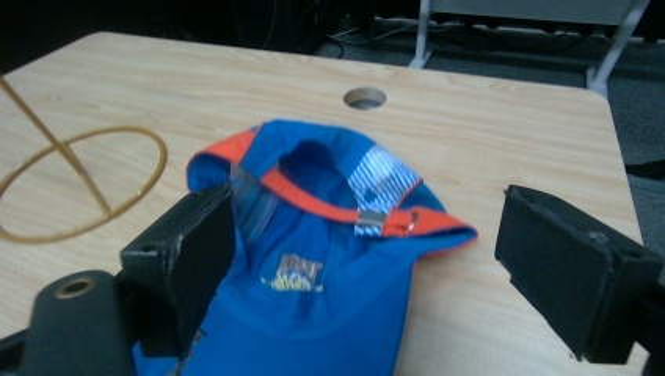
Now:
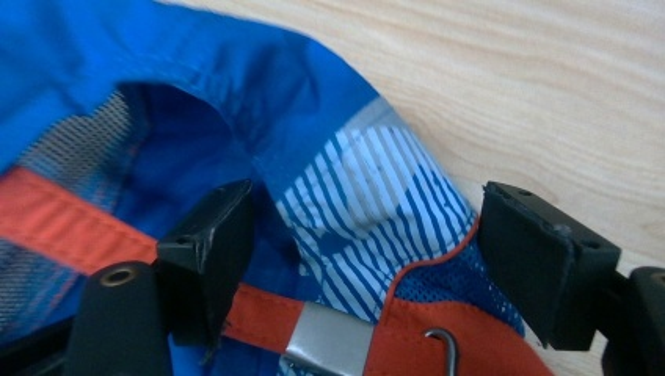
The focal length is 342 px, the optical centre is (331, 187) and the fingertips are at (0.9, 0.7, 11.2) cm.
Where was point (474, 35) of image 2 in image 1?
[418, 130]
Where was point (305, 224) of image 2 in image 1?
[358, 188]
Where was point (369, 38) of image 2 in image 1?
[373, 135]
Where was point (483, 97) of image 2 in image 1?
[425, 152]
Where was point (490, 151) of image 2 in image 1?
[430, 169]
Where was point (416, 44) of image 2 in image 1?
[394, 135]
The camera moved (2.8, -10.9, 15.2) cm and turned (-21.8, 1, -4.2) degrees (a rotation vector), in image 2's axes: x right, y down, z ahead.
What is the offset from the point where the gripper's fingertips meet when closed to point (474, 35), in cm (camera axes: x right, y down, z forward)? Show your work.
Match in image 1: (418, 130)
Lens distortion: small
Corrected for the turn = (418, 130) rotated by (21.8, -1, 4.2) degrees = (434, -12)
Shift in y = -12 - 35 = -47 px
Pixels from centre = -12 - 187 = -199 px
Depth = (focal length * move down - pixels from centre * move ahead) / shift = (342 * (-10.9) - (-199) * 15.2) / (-47) = (-3727.8 - (-3024.8)) / (-47) = -703 / (-47) = 15.0 cm
Right of the camera = (x - centre x) * depth / focal length = (474 - 331) * 15.0 / 342 = 6.3 cm
Down from the camera = (y - centre y) * depth / focal length = (35 - 187) * 15.0 / 342 = -6.7 cm
From the fingertips = (right, down, depth) - fingertips = (6.3, -6.7, 15.0) - (0.9, 0.7, 11.2) = (5.4, -7.4, 3.8) cm
Between the fingers? no
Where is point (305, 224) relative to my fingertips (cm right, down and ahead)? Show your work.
Match in image 1: (358, 188)
Lens distortion: small
Corrected for the turn = (358, 188) rotated by (21.8, -1, 4.2) degrees = (359, 54)
Shift in y = 54 - 224 = -170 px
Pixels from centre = 54 - 187 = -133 px
Depth = (focal length * move down - pixels from centre * move ahead) / shift = (342 * (-10.9) - (-133) * 15.2) / (-170) = (-3727.8 - (-2021.6)) / (-170) = -1706.2 / (-170) = 10.0 cm
Right of the camera = (x - centre x) * depth / focal length = (305 - 331) * 10.0 / 342 = -0.8 cm
Down from the camera = (y - centre y) * depth / focal length = (224 - 187) * 10.0 / 342 = 1.1 cm
From the fingertips = (right, down, depth) - fingertips = (-0.8, 1.1, 10.0) - (0.9, 0.7, 11.2) = (-1.7, 0.4, -1.2) cm
Between the fingers? yes
